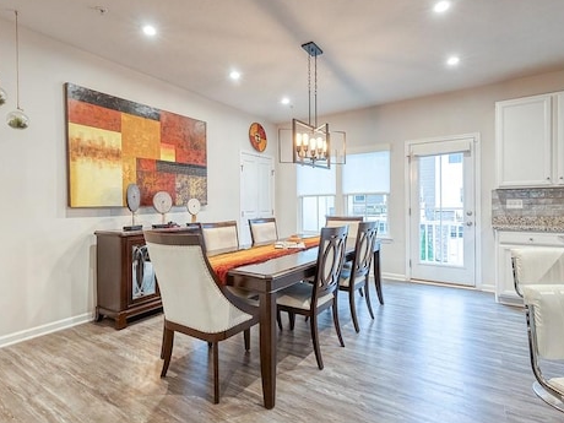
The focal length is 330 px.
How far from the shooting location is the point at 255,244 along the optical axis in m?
3.44

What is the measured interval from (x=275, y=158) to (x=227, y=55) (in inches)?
120

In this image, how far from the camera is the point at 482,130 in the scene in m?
4.54

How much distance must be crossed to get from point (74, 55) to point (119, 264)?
2.11 metres

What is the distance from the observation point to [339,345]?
2811mm

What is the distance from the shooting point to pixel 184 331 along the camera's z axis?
2104 millimetres

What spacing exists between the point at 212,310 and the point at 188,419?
589mm

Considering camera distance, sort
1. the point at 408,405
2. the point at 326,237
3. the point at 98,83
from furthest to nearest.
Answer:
the point at 98,83 → the point at 326,237 → the point at 408,405

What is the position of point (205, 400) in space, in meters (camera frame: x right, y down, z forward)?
(-0.47, 1.15, 2.01)

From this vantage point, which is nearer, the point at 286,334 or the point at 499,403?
the point at 499,403

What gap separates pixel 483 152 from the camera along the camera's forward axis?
14.9ft

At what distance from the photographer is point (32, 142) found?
2.87 metres

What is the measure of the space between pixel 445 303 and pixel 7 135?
4761 mm

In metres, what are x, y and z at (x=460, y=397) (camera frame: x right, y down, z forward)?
(1.08, 1.13, 2.09)

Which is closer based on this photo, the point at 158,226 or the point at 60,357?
the point at 60,357

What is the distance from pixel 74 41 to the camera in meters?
3.03

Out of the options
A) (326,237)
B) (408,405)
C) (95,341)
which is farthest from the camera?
(95,341)

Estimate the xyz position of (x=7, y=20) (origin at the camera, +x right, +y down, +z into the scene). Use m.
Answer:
(-2.33, -1.62, 2.66)

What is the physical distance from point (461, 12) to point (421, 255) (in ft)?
10.8

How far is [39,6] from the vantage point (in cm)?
248

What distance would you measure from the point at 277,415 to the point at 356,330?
138cm

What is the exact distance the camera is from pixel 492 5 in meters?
2.63

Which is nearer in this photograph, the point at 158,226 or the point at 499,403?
the point at 499,403
